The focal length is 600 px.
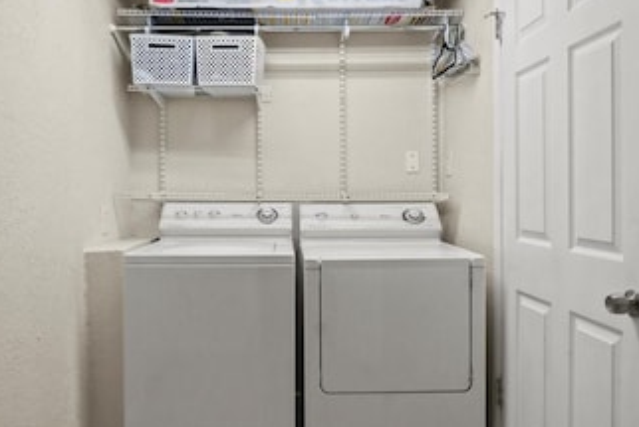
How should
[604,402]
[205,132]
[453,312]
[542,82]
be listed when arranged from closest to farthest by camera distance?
[604,402], [542,82], [453,312], [205,132]

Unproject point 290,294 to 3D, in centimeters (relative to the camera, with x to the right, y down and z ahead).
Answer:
(-12, 31, 231)

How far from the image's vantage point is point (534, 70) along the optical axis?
2025 millimetres

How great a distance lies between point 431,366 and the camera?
231cm

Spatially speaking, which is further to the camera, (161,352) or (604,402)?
(161,352)

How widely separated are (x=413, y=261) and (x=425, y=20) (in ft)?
4.03

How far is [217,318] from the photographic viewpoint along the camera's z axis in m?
2.27

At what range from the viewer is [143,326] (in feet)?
7.40

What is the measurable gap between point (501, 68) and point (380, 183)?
96 centimetres

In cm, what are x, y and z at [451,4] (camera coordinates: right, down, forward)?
(64, -103, 299)

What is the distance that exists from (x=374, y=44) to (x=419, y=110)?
0.40 metres

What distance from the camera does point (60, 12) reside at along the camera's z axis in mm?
2080

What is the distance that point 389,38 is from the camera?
3.05 metres

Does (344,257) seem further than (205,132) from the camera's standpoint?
No

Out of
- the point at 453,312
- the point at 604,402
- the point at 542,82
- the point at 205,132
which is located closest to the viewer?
the point at 604,402

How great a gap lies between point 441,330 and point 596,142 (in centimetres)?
95

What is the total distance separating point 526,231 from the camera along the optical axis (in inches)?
82.6

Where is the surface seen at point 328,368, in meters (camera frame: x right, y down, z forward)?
(0.03, 0.59, 2.30)

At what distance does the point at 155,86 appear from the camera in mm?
2642

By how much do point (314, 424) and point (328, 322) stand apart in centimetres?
39

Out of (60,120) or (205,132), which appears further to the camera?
(205,132)

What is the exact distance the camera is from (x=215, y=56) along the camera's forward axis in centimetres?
266

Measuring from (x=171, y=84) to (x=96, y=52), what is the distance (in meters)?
0.34
